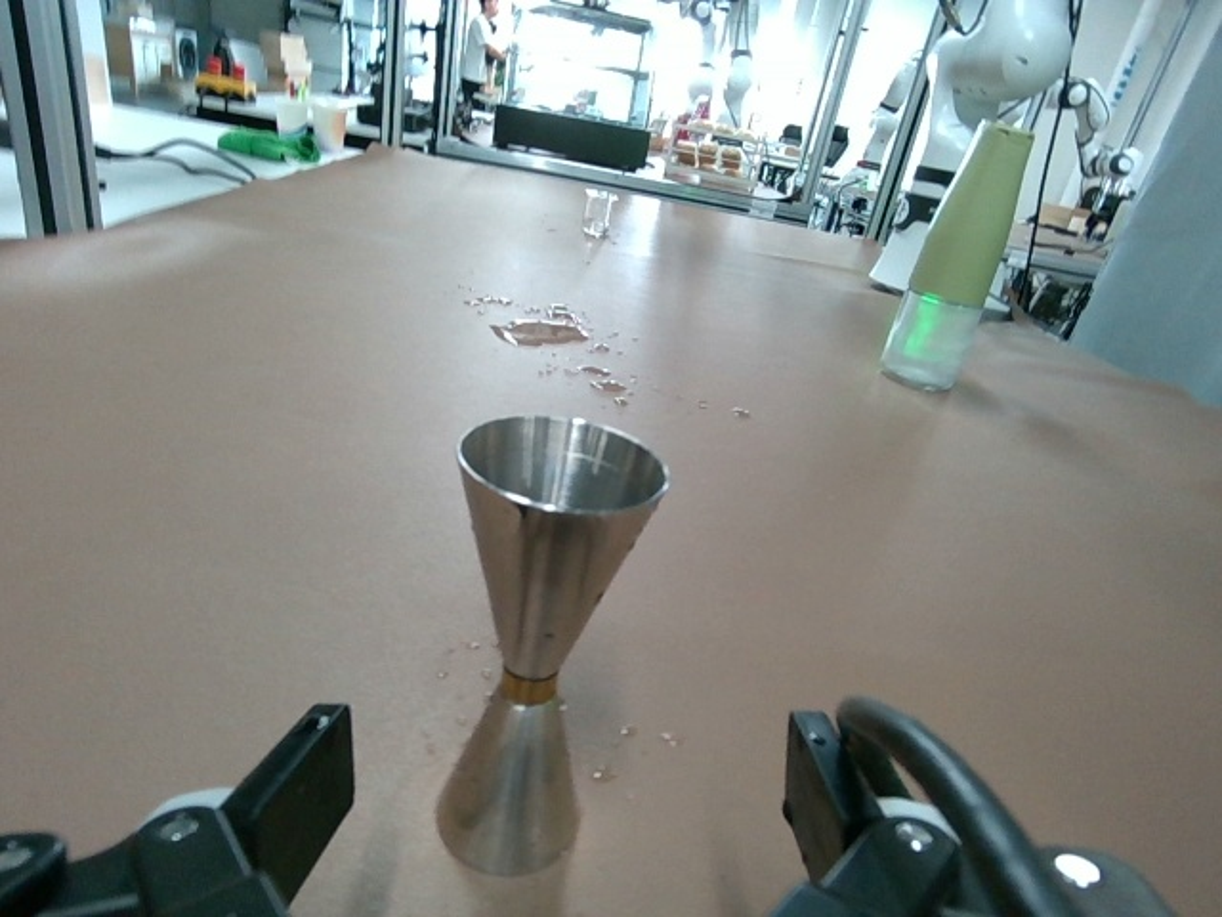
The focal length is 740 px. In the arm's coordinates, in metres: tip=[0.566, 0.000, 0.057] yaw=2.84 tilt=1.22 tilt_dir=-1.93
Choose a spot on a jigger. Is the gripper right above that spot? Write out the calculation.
Jigger: at (562, 491)
Spot straight below the gripper: below the image
Error right in the image ~ -0.008 m
Error up in the image ~ 0.039 m
Image right, in the arm's axes = (cos(yaw), sin(yaw)) = (cos(2.84), sin(2.84)) = (-0.955, 0.297)
Image up, in the arm's axes = (-sin(yaw), cos(yaw)) = (-0.297, -0.955)
Move = error right * image right + error up * image up = -0.008 * (-0.955, 0.297) + 0.039 * (-0.297, -0.955) = (-0.004, -0.040) m
New position = tip + move = (0.566, 0.000) + (-0.004, -0.040) = (0.562, -0.040) m
Distance to move = sqrt((-0.004)**2 + (-0.040)**2) = 0.040 m
Lined up (within 0.02 m)? 0.040 >= 0.02, so no
